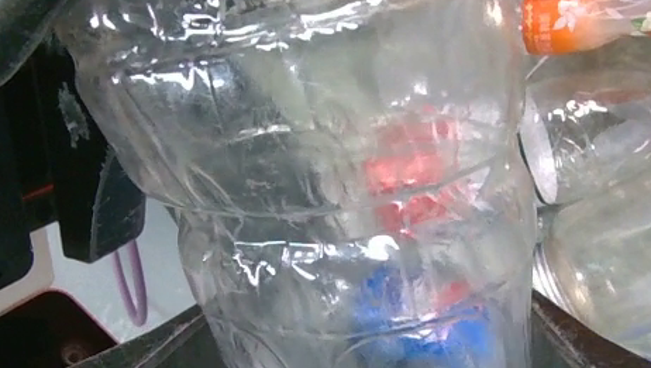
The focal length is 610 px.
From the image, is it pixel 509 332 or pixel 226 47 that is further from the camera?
pixel 509 332

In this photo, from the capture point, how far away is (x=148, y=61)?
97 millimetres

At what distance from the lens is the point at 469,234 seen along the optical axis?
10.8 cm

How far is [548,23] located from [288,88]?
22.4cm

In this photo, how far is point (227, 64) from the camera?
9.5cm

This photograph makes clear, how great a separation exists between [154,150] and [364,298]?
0.138 feet

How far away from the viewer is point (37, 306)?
0.18m

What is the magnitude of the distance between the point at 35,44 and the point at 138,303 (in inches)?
18.75

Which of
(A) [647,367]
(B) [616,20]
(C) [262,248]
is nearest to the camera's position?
(A) [647,367]

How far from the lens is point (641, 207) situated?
27.9 cm

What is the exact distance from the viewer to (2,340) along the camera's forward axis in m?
0.17

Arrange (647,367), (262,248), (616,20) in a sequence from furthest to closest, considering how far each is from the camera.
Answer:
(616,20) → (262,248) → (647,367)

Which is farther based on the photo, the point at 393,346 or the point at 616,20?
the point at 616,20

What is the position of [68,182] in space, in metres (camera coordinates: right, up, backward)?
(-0.060, 0.000, -0.154)

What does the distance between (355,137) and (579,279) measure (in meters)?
0.25

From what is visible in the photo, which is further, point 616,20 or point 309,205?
point 616,20

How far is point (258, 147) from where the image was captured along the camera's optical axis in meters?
0.10

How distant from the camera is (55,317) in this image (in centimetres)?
18.7

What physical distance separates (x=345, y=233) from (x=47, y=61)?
81 mm

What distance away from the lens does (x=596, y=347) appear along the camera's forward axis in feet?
0.31

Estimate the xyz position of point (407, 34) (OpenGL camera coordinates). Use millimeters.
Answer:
(13, 24, -97)

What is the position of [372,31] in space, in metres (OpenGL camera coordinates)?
(0.008, 0.023, -0.095)

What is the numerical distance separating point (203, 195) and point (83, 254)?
7.5 centimetres
